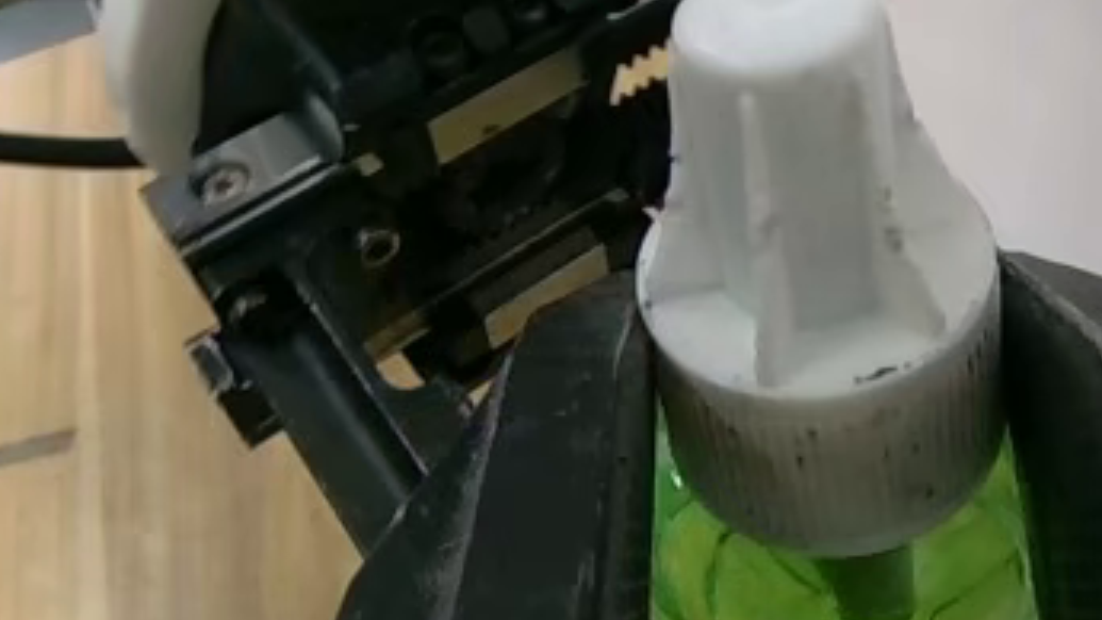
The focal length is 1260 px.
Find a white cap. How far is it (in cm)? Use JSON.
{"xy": [822, 289], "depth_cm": 8.4}
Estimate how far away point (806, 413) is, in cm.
8.3
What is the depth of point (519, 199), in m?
0.149
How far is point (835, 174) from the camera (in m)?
0.082
